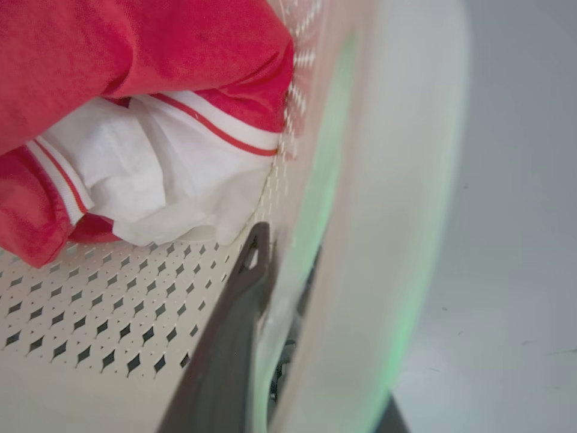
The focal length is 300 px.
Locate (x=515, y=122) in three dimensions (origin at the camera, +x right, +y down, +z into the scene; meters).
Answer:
(0.227, -0.093, 0.295)

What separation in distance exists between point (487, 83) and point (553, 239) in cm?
18.1

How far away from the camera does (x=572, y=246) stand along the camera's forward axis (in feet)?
1.049

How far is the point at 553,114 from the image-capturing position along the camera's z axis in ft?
0.967

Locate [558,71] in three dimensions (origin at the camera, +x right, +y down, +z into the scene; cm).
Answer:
(26.3, -14.1, 28.3)

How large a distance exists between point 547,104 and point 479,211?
0.411 ft

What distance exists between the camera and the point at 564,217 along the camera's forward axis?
1.039 feet

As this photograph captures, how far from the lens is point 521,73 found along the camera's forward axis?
281 millimetres

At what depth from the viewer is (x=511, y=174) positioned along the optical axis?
1.009 ft

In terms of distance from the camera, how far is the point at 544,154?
305 mm

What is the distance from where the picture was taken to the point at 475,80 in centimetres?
28.0

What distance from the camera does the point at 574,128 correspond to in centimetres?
30.0

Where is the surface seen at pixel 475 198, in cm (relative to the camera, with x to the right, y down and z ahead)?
(19.0, -1.8, 30.6)

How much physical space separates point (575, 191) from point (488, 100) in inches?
5.64

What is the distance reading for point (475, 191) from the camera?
1.001 feet
